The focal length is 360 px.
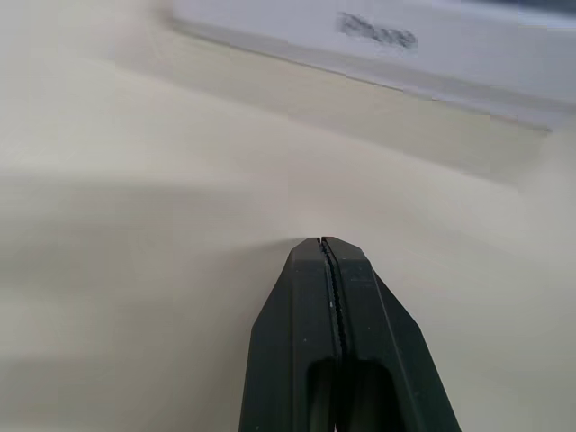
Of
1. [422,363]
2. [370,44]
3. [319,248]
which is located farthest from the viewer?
[370,44]

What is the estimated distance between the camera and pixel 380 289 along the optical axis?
0.229 ft

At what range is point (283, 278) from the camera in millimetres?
74

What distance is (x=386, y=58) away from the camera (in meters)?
0.122

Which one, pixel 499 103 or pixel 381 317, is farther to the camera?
pixel 499 103

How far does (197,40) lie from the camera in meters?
0.143

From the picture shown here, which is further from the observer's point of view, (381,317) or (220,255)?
(220,255)

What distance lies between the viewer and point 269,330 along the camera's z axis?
6.3 cm

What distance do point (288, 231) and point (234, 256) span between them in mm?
17

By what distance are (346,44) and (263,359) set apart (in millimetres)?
109

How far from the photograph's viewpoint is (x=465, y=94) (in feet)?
0.408

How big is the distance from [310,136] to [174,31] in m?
0.076

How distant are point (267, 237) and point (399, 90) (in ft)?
0.251

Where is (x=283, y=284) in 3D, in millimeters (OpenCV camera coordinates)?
(-1, 14, 73)

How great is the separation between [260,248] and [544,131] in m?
0.109

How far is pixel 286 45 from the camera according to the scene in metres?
0.132

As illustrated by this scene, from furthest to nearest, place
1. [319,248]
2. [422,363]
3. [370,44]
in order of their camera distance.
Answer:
[370,44]
[319,248]
[422,363]

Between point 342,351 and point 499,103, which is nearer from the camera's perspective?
point 342,351

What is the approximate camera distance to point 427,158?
0.393 feet

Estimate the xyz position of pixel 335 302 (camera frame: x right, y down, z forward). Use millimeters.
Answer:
(9, 16, 66)

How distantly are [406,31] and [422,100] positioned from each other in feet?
0.091

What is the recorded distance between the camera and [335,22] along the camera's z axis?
4.60 inches

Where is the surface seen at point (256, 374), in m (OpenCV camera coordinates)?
(-0.005, 0.026, 0.057)
